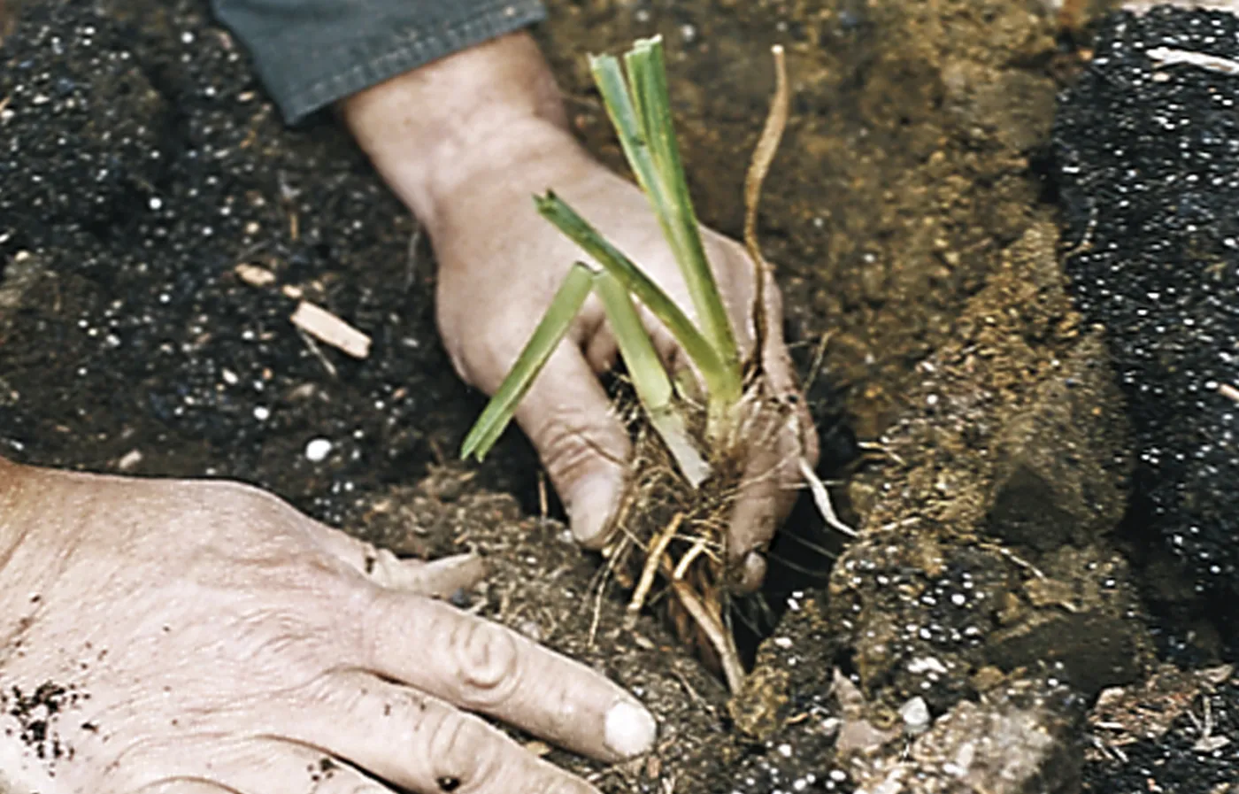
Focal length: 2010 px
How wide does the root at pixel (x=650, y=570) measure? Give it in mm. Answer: I'd say 5 millimeters.
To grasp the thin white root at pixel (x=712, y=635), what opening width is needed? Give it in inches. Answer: 0.3 inches wide.
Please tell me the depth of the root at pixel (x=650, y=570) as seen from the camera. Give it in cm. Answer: 67.0 centimeters from the camera.
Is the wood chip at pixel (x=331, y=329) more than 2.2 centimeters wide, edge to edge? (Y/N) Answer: N
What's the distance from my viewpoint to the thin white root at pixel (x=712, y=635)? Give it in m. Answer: Maybe 0.669 meters.
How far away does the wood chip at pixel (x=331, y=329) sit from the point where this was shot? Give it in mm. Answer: Estimated at 764 millimeters.
